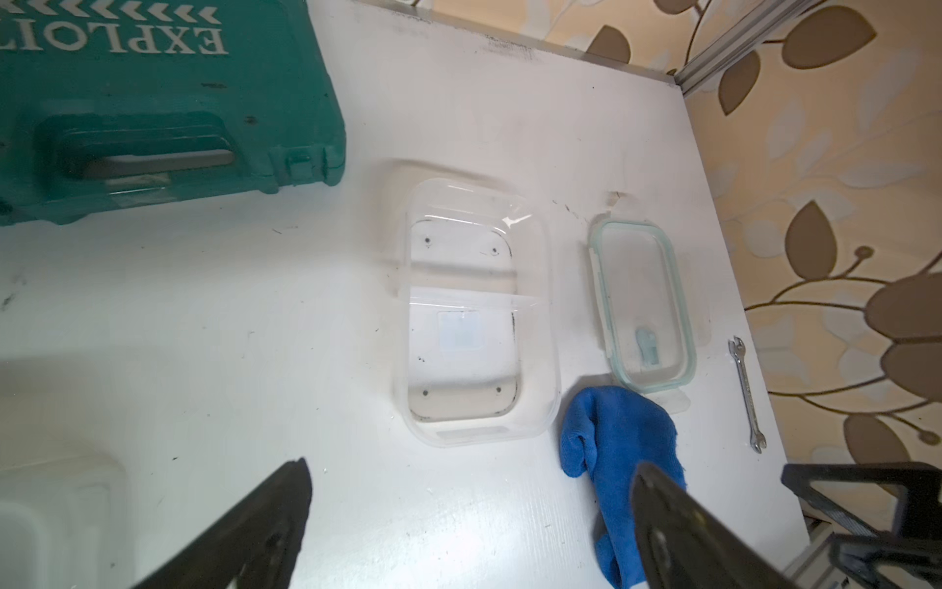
The teal tool case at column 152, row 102: lateral and vertical shift needed to align the TCP?
(A) left by 7.7 inches, then up by 3.8 inches
(B) right by 7.7 inches, then up by 3.8 inches
(C) right by 7.7 inches, then down by 3.8 inches
(D) left by 7.7 inches, then down by 3.8 inches
A
Left or right of the gripper: the blue cloth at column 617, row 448?
(A) right
(B) left
A
Camera distance of the teal tool case?
(A) 12.4 inches
(B) 19.3 inches
(C) 8.0 inches
(D) 30.1 inches
C
How much more forward travel do the fingers need to be level with the blue cloth?
(A) 4.2 inches
(B) 6.2 inches
B
